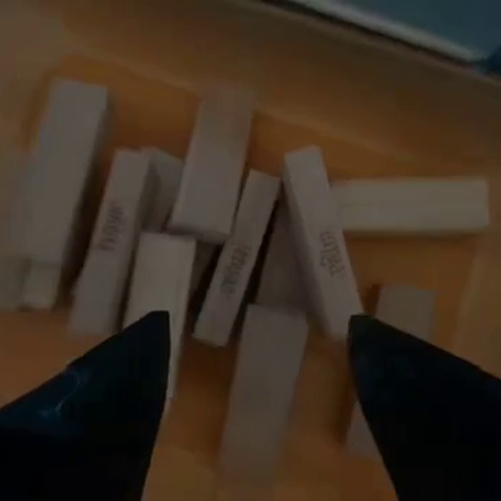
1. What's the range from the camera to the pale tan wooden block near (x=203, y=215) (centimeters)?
Around 18.6 centimeters.
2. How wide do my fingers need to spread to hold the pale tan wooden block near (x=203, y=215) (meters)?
Around 0.024 meters.
